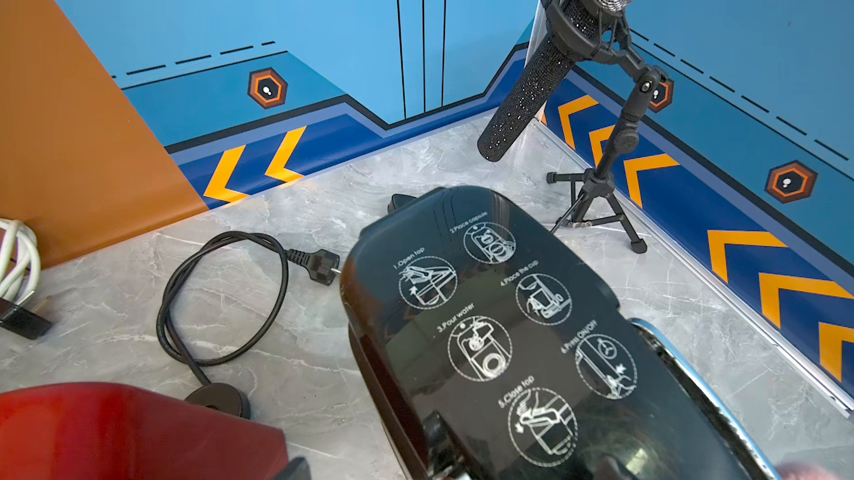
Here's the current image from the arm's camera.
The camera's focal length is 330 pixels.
> After spinning the image half a turn, is the black coffee machine at x=560, y=432 on the right-hand side? Format: JSON
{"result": "no"}
> After flipping this image so top swaps with bottom, is the black coffee machine at x=560, y=432 on the right or left? Format: JSON
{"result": "right"}
